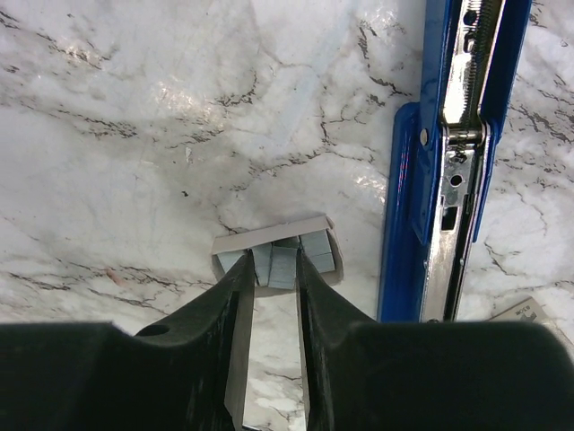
From where this photo was taken, how far away is the spot at (399, 20)?
(a) 0.351 meters
(b) 0.207 meters
(c) 0.122 meters
(d) 0.595 meters
(c) 0.122 meters
Find the depth of the spot at (366, 124).
(a) 0.077 meters
(b) 0.258 meters
(c) 0.141 meters
(d) 0.042 meters
(c) 0.141 meters
Which is further into the scene, the spot at (221, 85) or the spot at (230, 231)?
(a) the spot at (230, 231)
(b) the spot at (221, 85)
(a) the spot at (230, 231)
Distance of the spot at (201, 83) from the lens?
(a) 1.152 meters
(b) 0.563 meters
(c) 0.134 meters
(d) 0.275 meters
(c) 0.134 meters
Please report the distance between the lens and the spot at (311, 85).
(a) 0.280 meters
(b) 0.134 meters
(b) 0.134 meters
The spot at (311, 85) is how far from the spot at (230, 231)?
(a) 0.047 meters
(b) 0.018 meters
(c) 0.075 meters
(d) 0.029 meters
(c) 0.075 meters
Estimate the distance that separates the spot at (366, 124) and the spot at (19, 233).
(a) 0.114 meters
(b) 0.172 meters
(b) 0.172 meters
Would you say the spot at (19, 233) sits under 0.4 meters away from the camera?
(a) No
(b) Yes
(b) Yes
